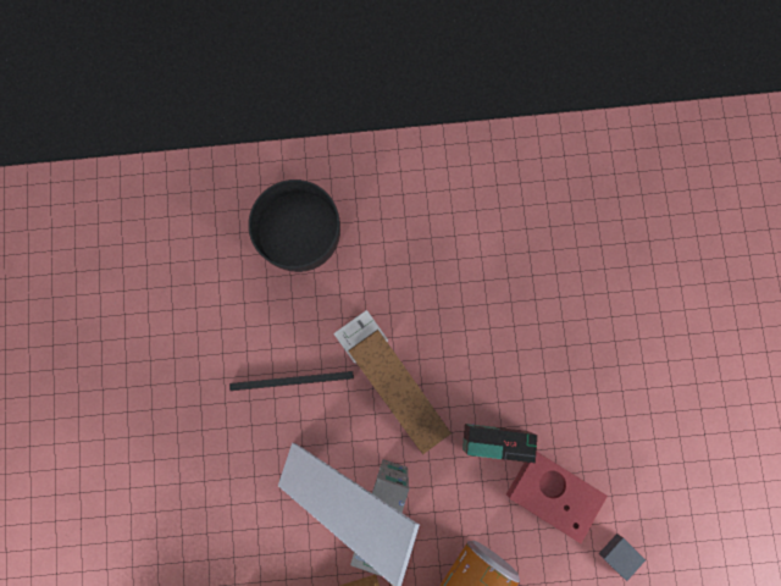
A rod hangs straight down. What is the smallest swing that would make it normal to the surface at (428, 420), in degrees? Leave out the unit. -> 18
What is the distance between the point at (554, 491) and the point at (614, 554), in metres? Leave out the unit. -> 0.090
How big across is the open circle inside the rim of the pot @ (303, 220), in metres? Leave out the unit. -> 0.101
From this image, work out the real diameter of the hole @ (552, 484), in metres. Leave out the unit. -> 0.030
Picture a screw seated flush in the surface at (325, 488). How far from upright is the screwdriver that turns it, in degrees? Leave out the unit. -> 56
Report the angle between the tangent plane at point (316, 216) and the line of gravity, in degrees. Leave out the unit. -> 90
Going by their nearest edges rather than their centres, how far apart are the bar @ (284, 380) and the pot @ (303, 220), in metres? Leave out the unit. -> 0.122
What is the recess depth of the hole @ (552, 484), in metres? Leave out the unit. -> 0.010
